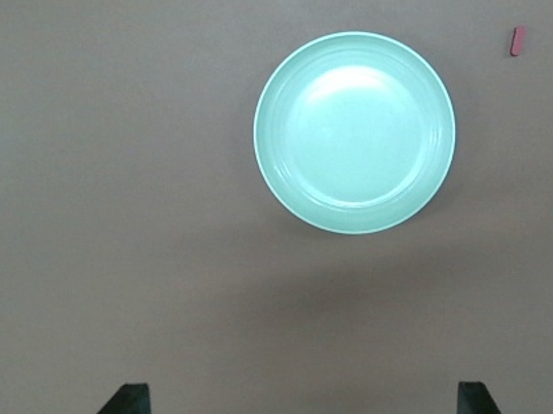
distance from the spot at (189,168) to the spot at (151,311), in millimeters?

167 mm

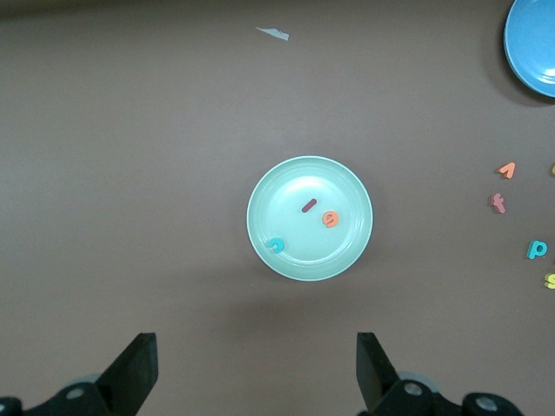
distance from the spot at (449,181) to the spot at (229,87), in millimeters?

391 mm

